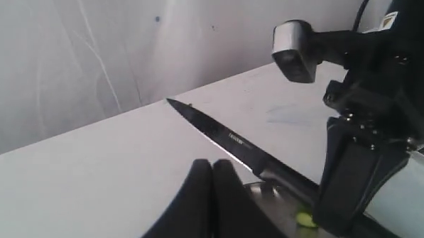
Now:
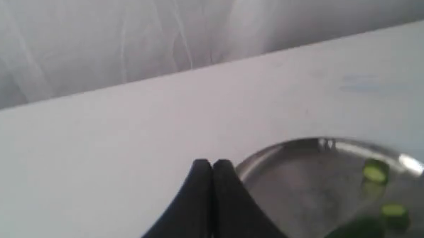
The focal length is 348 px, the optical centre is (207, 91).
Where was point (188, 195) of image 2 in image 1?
on the gripper
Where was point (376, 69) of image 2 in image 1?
[299, 96]
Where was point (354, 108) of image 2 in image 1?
[283, 142]
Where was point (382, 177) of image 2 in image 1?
[314, 221]
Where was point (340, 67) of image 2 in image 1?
[267, 97]
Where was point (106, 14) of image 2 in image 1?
[14, 61]
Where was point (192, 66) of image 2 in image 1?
[119, 106]
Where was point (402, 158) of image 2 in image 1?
hidden
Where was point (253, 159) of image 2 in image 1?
hidden
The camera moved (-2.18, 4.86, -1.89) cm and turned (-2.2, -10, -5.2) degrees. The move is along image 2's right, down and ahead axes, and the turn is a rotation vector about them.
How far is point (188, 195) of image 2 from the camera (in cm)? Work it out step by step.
In image 1: it moves with the camera, so can't triangulate
Estimated depth ≈ 9.1 cm
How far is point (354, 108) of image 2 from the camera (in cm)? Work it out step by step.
In image 1: (283, 142)
Lens distortion: small
Without the rotation = (283, 142) rotated by (2.2, 10, 5.2) degrees = (344, 141)
Parallax in y = 141 − 108 = 33 px
Pixels from centre = 141 − 91 = 50 px
Depth = (focal length × move down − pixels from centre × move ahead) / parallax = (348 × 4.86 − 50 × (-1.89)) / 33 = (1691.28 − (-94.5)) / 33 = 1785.78 / 33 = 54.1 cm
